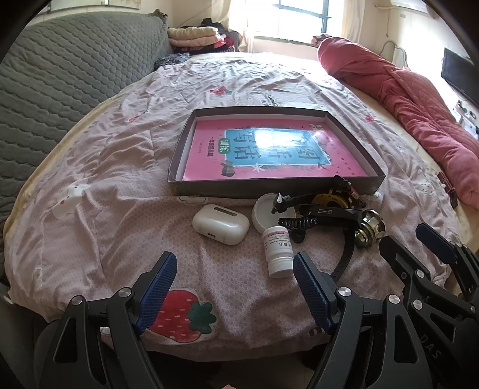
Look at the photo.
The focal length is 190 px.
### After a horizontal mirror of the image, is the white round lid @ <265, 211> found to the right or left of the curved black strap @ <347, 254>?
right

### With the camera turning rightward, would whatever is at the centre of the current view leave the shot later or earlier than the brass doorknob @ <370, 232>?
earlier

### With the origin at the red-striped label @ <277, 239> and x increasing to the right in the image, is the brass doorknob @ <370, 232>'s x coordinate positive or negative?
positive

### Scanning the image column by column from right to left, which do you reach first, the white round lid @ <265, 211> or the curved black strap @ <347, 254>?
the curved black strap

